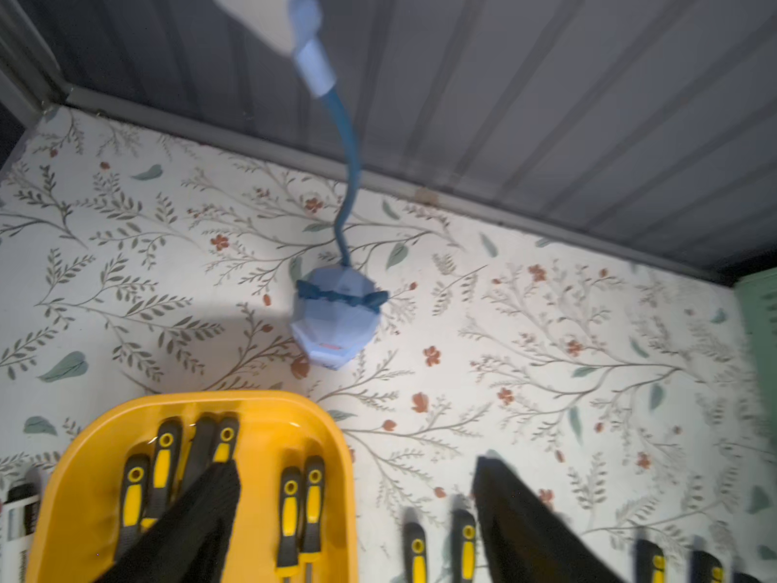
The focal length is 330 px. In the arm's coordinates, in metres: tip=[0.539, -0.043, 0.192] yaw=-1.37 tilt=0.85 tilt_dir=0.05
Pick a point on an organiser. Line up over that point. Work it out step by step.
Organiser: pixel (289, 430)
Where the gripper would land: (315, 445)
Gap right in the image ≈ -0.021 m
Gap up in the image ≈ 0.010 m
Image right, in the arm's axes = (cos(yaw), sin(yaw)) = (cos(-1.37), sin(-1.37)) = (0.199, -0.980)
Image up, in the arm's axes = (-sin(yaw), cos(yaw)) = (0.980, 0.199)
Move = gap right * image right + gap up * image up = -0.021 * (0.199, -0.980) + 0.010 * (0.980, 0.199) = (0.006, 0.023) m
New position = tip + move = (0.539, -0.043) + (0.006, 0.023) = (0.545, -0.020) m
Length of the move = sqrt(0.006^2 + 0.023^2) = 0.024 m
Lined up before moving (within 0.02 m)? 0.024 >= 0.02, so no
